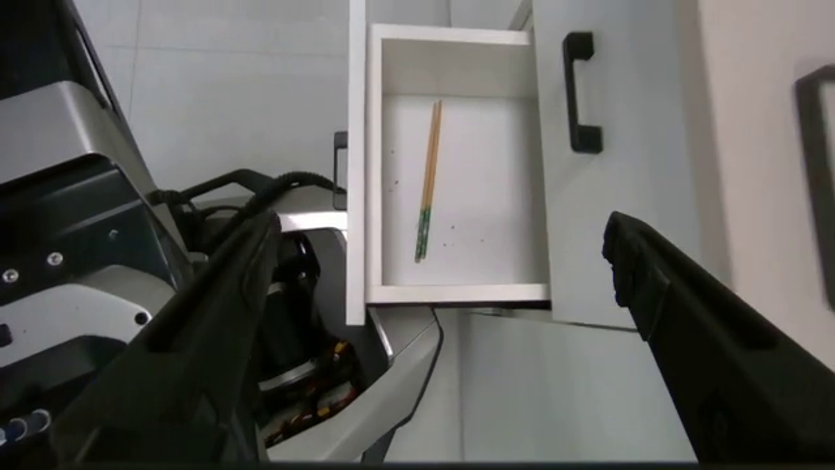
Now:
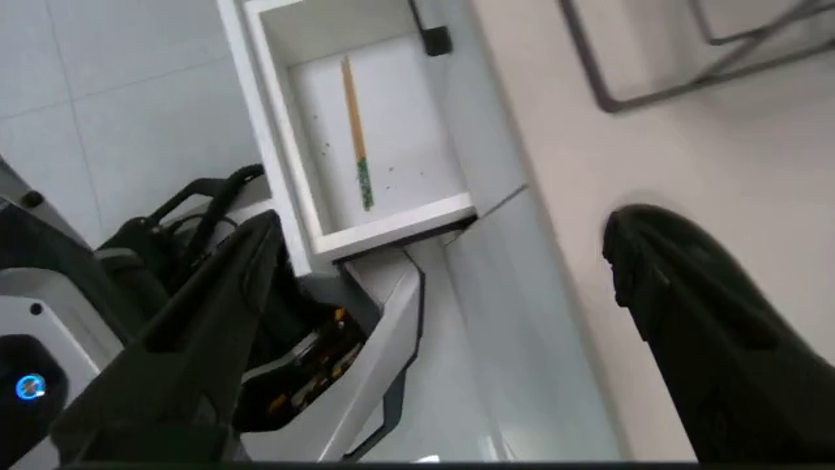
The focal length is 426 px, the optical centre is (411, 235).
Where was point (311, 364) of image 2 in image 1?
[296, 392]
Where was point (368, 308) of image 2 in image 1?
[377, 354]
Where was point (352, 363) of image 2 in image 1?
[345, 407]
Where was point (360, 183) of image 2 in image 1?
[418, 232]
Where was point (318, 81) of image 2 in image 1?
[406, 117]
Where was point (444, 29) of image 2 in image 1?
[599, 129]
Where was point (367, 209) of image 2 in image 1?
[417, 261]
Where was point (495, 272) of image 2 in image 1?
[555, 380]
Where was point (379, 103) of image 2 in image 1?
[460, 157]
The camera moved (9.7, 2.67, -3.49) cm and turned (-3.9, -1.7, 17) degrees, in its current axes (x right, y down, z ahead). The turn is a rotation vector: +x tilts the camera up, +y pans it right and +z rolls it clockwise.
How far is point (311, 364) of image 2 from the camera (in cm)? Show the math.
Same point in image 1: (296, 392)
Lens distortion: small
Without the rotation = (296, 392) rotated by (3.9, 1.7, -17) degrees = (357, 383)
Disparity in x = 357 - 311 = 46 px
Pixels from centre = 357 - 411 = -54 px
Depth = (focal length * move right - pixels from centre * move ahead) / disparity = (426 * 9.7 - (-54) * (-3.49)) / 46 = (4132.2 - 188.46) / 46 = 3943.74 / 46 = 85.7 cm
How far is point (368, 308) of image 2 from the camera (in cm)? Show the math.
Same point in image 1: (377, 354)
Lens distortion: small
Without the rotation = (377, 354) rotated by (3.9, 1.7, -17) degrees = (421, 326)
Disparity in x = 421 - 368 = 53 px
Pixels from centre = 421 - 411 = 10 px
Depth = (focal length * move right - pixels from centre * move ahead) / disparity = (426 * 9.7 - 10 * (-3.49)) / 53 = (4132.2 - (-34.9)) / 53 = 4167.1 / 53 = 78.6 cm
